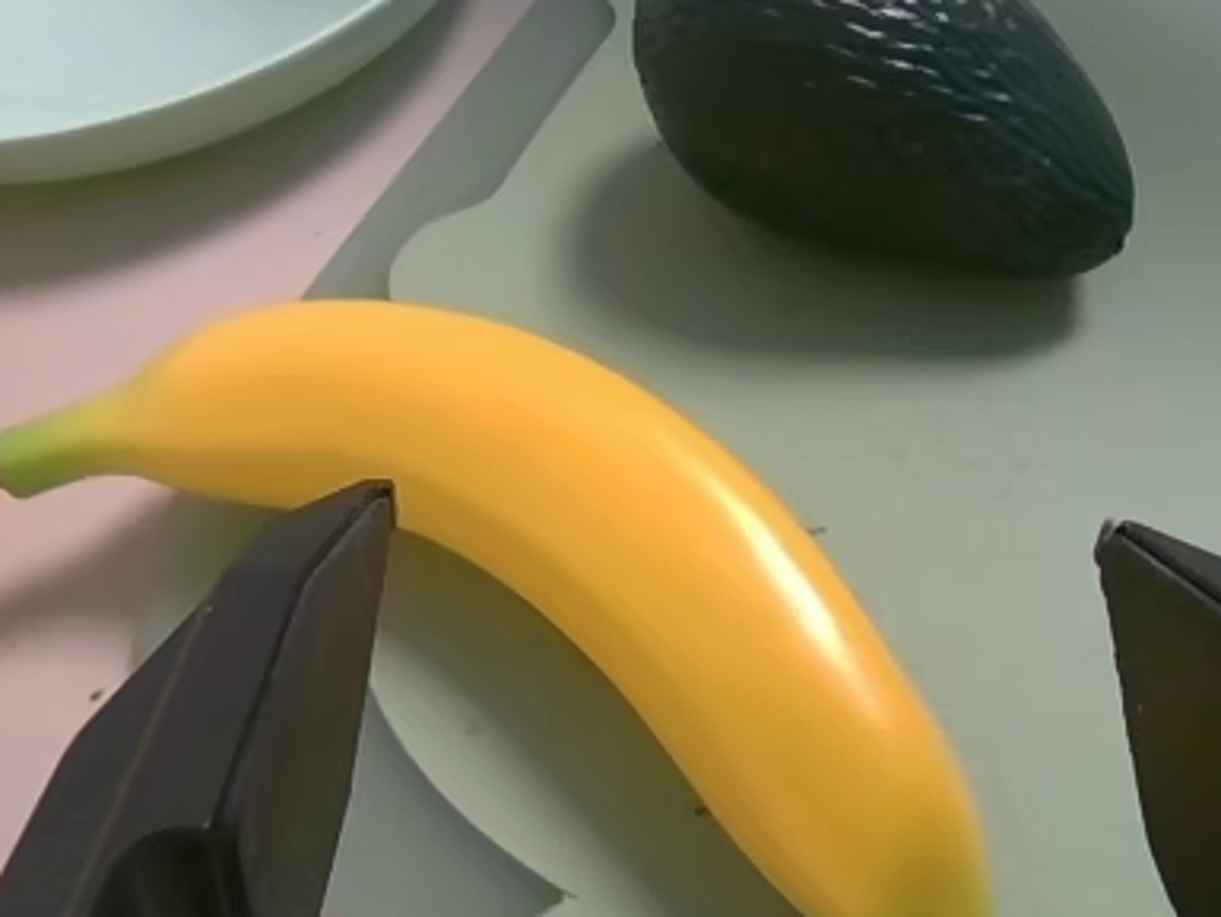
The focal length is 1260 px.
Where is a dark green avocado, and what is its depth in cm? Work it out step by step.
Location: (857, 87)
Edge pixels: (636, 25), (1112, 120)
Span in pixels = sqrt((1112 - 636)^2 + (120 - 25)^2) = 485 px
True span: about 8.7 cm
Distance from the camera = focal length * true span / span in pixels = 1260 * 8.7 / 485 = 22.6 cm
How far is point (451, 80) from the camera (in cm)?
28.6
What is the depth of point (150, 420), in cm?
19.6
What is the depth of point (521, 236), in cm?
25.4
